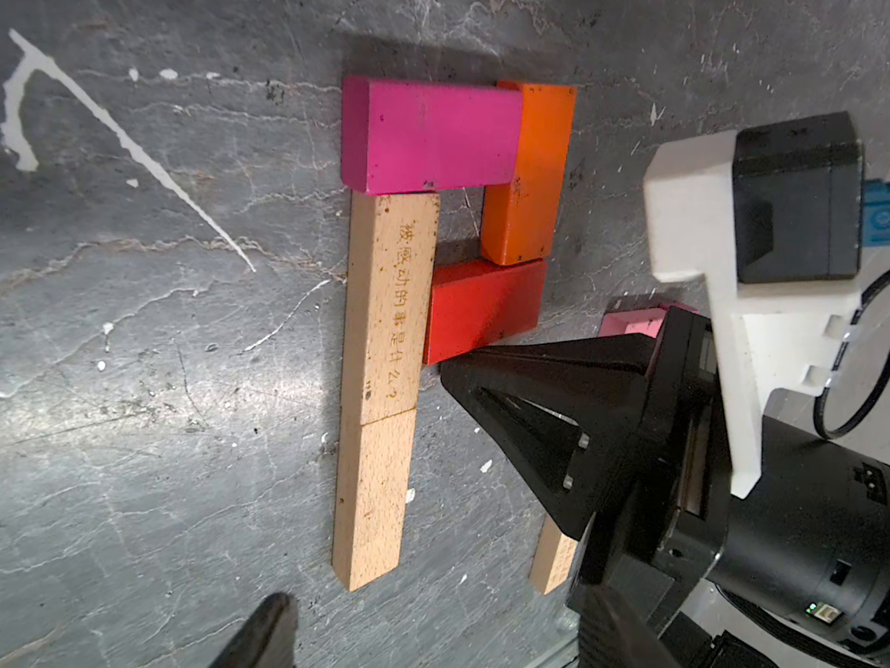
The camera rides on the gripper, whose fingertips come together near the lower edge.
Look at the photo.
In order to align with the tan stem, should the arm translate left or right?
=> Left
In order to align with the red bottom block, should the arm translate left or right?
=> Right
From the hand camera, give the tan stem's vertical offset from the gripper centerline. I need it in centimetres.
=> 1.6 cm up
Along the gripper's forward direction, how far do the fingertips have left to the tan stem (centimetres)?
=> About 9.3 cm
